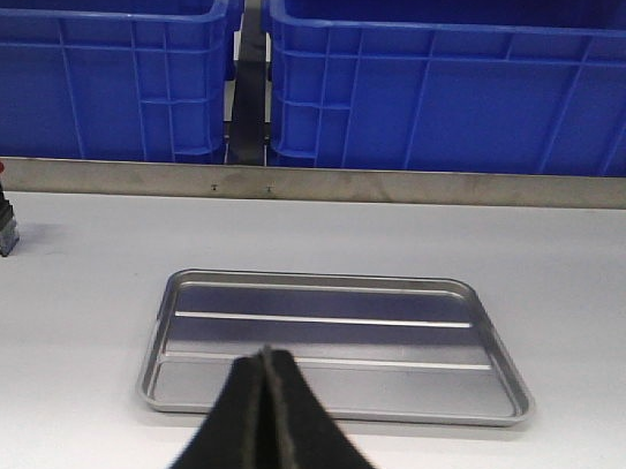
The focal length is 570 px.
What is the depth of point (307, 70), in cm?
52.6
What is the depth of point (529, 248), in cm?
51.9
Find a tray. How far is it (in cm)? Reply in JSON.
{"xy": [393, 349], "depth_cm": 39.0}
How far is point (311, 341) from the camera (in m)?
0.394
